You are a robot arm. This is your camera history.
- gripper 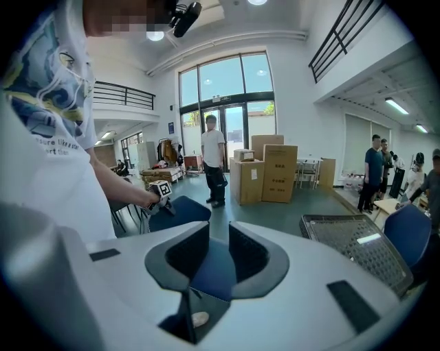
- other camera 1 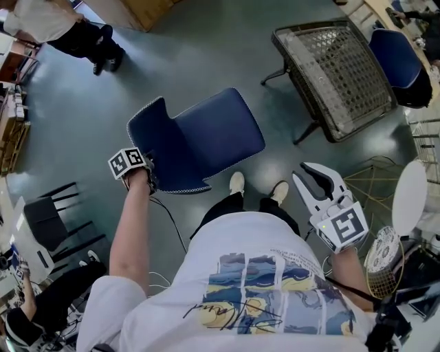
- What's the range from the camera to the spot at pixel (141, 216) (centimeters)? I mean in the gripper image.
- approx. 155 cm
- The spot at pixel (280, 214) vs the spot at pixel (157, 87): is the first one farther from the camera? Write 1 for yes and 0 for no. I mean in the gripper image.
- 0
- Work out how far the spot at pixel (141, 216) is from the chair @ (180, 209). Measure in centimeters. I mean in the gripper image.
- approx. 161 cm
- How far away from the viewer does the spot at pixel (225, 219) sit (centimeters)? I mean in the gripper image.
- approx. 156 cm
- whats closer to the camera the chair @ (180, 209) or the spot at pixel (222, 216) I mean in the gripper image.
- the chair @ (180, 209)
